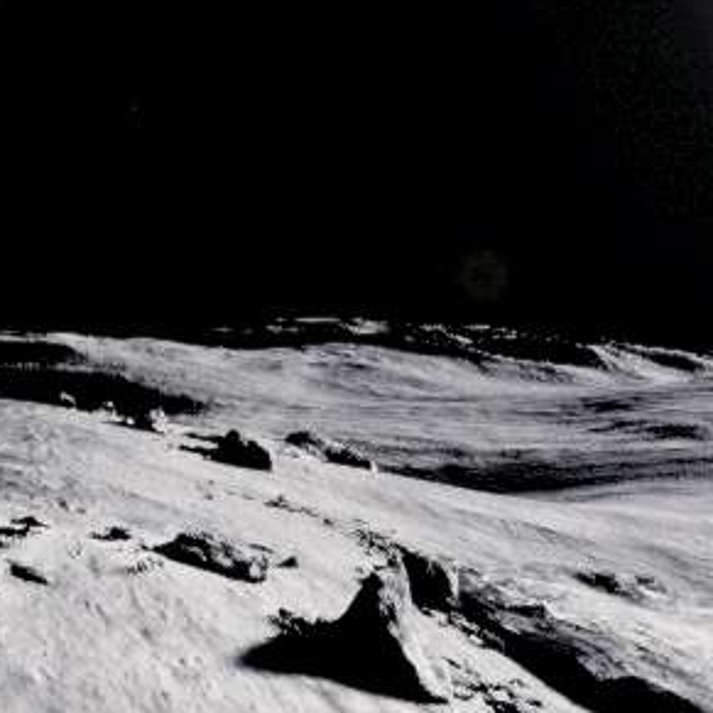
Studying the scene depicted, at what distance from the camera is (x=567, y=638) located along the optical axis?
100 feet

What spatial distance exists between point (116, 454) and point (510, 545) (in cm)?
2857

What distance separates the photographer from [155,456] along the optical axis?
55.6 m

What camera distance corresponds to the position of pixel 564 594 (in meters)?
41.5

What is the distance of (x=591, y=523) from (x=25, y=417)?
51738 millimetres

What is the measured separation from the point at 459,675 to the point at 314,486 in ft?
135

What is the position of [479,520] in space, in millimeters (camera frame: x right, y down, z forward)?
(9962, 13827, 63926)

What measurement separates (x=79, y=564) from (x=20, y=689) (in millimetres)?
7237

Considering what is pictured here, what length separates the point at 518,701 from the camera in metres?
22.1

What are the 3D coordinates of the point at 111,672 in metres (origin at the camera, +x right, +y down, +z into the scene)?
(-4.86, 6.34, 15.18)

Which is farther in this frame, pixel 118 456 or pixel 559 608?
pixel 118 456

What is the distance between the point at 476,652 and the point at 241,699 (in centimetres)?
1439

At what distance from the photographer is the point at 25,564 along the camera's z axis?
61.0 ft

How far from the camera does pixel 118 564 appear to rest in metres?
21.2

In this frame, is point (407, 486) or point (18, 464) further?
point (407, 486)

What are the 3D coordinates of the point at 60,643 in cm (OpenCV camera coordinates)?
(-605, 593, 1562)

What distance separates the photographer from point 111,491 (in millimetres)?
38877

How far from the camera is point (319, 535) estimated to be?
42.8 metres

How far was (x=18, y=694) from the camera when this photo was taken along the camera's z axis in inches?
525

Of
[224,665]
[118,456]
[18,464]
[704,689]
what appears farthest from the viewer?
[118,456]

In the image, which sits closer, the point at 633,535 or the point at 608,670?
the point at 608,670

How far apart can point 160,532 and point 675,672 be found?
20.1 meters

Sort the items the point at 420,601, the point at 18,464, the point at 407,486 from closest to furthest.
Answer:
1. the point at 420,601
2. the point at 18,464
3. the point at 407,486
